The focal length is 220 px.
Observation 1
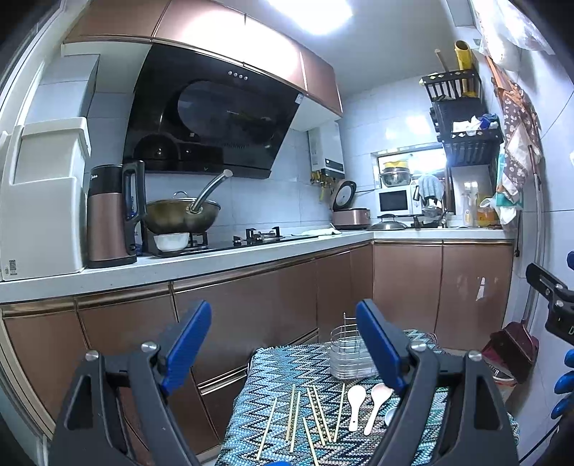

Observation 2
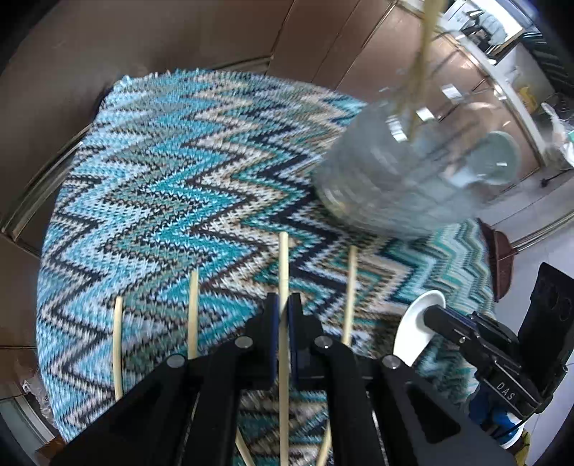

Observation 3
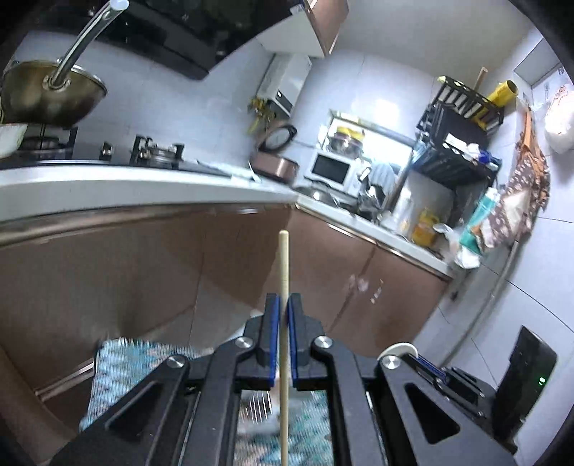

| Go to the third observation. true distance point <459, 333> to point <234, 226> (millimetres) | 970 |
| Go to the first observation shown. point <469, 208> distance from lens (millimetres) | 1165 |
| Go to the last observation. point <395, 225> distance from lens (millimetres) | 1404 |
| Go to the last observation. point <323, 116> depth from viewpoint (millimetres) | 1479 |
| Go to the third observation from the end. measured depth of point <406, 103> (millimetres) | 1440 |
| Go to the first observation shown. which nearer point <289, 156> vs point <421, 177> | point <421, 177> |
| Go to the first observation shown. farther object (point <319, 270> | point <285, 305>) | point <319, 270> |
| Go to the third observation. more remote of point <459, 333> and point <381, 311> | point <381, 311> |
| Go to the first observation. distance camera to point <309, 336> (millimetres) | 865 |
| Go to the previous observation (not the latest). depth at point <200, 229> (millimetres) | 140 |
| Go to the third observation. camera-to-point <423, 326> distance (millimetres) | 934 |
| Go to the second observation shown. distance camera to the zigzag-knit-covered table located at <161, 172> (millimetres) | 144 |
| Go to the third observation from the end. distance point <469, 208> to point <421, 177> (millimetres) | 457 |
